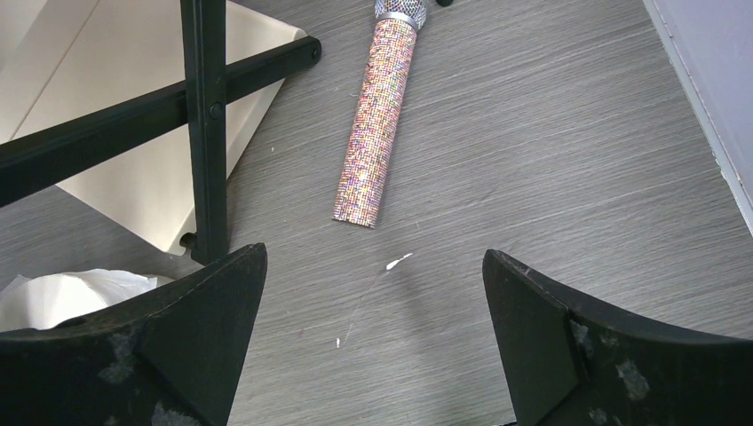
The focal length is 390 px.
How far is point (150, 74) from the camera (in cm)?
38.4
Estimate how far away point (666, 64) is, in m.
0.335
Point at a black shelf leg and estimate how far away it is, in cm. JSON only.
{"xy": [210, 194], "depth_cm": 30.3}
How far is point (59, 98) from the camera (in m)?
0.393
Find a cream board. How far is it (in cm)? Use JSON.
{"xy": [123, 57], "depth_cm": 39.1}
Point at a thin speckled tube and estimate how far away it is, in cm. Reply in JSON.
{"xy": [380, 102], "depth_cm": 33.5}
